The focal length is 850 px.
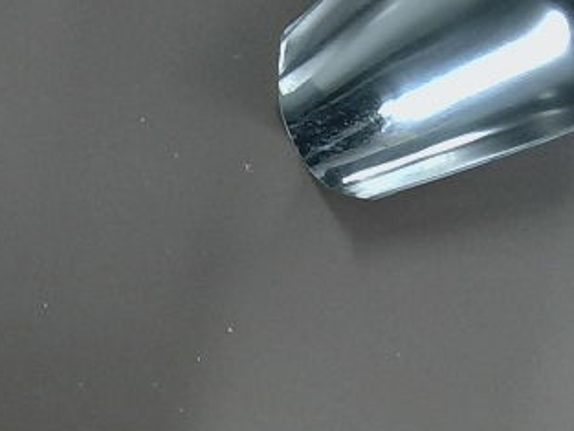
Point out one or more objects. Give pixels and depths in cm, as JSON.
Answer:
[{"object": "metal scoop", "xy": [492, 37], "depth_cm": 31.2}]

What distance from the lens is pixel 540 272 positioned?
32.2 centimetres

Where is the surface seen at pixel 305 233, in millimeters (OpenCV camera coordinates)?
(7, 7, 326)

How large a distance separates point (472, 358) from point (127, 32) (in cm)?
18.2

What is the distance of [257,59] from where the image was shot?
33.5cm

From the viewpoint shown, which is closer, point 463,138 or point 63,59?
point 463,138

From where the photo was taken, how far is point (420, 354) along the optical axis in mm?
319

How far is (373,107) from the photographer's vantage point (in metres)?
0.32

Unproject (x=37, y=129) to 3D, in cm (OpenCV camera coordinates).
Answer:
(-9.5, -3.2, 33.4)

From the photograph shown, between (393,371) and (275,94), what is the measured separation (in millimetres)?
116

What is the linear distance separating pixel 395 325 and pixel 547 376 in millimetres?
62

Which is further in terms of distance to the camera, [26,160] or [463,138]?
[26,160]

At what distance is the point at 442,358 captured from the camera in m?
0.32

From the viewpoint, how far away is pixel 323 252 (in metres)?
0.33

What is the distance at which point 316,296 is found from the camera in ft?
1.06

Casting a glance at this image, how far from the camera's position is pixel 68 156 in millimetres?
332

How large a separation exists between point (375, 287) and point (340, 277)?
0.045 ft
